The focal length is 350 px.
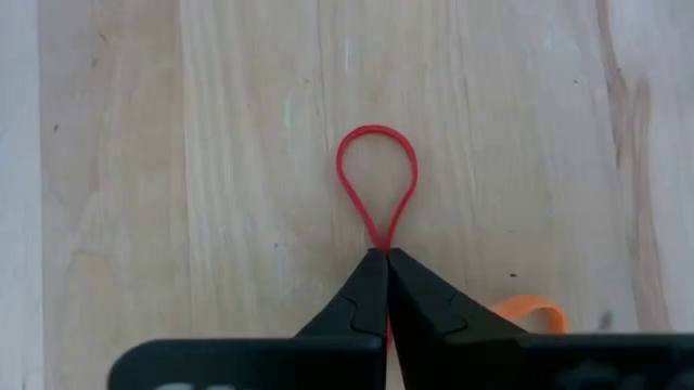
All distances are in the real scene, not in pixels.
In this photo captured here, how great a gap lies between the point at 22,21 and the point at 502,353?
0.517ft

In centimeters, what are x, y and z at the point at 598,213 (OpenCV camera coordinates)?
(8.1, 0.5, 11.4)

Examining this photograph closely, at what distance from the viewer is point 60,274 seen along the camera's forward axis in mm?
107

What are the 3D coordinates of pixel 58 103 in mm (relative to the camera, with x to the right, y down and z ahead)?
(-92, -30, 109)

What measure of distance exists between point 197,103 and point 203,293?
6.0 cm

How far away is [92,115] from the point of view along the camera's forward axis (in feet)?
0.360

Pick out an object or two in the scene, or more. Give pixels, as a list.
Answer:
- red band [376,174]

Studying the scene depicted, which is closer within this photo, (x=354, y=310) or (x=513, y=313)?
(x=354, y=310)

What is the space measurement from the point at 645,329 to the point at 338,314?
0.357 ft

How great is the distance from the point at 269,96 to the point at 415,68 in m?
0.049

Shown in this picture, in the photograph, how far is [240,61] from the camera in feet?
0.370

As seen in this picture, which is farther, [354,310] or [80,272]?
[80,272]

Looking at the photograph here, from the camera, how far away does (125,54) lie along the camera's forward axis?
4.37 inches

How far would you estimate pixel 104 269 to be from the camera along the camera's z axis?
4.23 inches

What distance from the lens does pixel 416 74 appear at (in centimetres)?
11.5

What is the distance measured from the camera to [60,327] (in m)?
0.106

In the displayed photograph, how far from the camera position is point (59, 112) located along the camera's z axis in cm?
10.9
